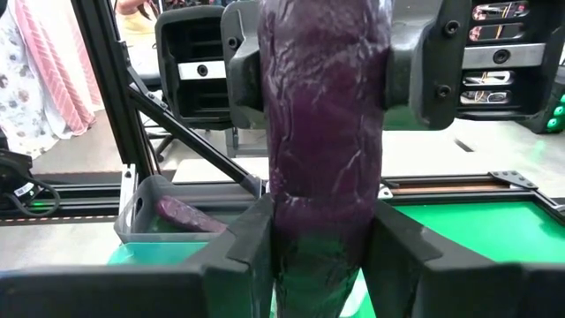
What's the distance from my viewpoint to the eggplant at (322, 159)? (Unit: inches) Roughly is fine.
The eggplant at (322, 159) sits about 3 in away.
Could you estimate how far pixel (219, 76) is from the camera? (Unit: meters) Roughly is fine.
Roughly 0.16 m from the viewpoint.
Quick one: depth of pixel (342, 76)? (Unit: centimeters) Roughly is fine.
That's 7 cm.
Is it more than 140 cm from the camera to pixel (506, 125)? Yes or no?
yes
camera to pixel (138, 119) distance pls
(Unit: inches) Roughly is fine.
That's 18 in.
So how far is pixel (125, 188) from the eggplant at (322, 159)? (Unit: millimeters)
Somewhere around 481 mm.
